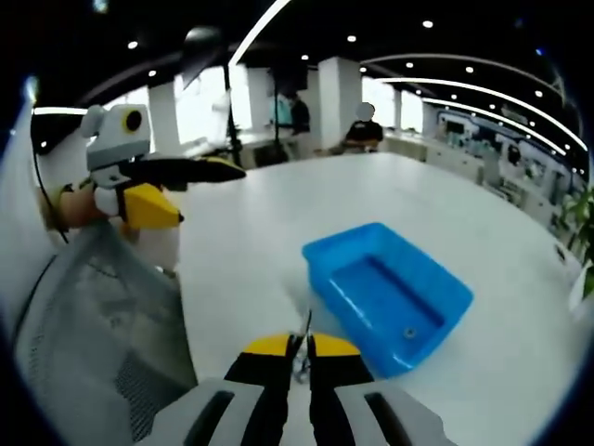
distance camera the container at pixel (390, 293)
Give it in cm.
Around 21.8 cm.
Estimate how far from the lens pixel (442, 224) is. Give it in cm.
Approximately 35.2 cm.
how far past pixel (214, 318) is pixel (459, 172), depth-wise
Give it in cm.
148.7 cm, approximately.
